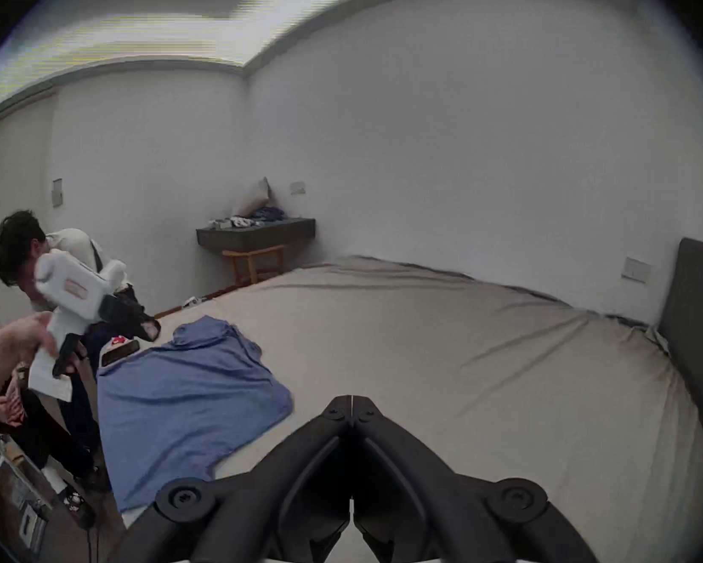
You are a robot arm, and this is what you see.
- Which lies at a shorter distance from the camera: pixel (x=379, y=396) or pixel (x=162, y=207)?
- Pixel (x=379, y=396)
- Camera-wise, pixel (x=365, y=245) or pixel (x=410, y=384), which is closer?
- Pixel (x=410, y=384)
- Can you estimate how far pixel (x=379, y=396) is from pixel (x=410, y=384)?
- ~0.080 metres
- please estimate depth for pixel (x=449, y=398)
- ~0.446 metres
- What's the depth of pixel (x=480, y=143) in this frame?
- ~0.955 metres
